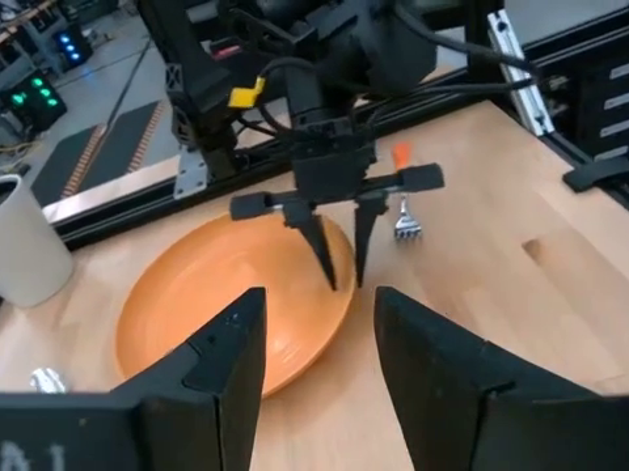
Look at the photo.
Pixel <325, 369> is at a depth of 354 mm.
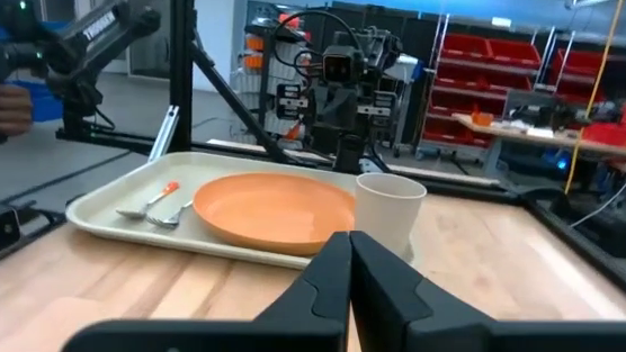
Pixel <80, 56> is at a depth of 703 mm.
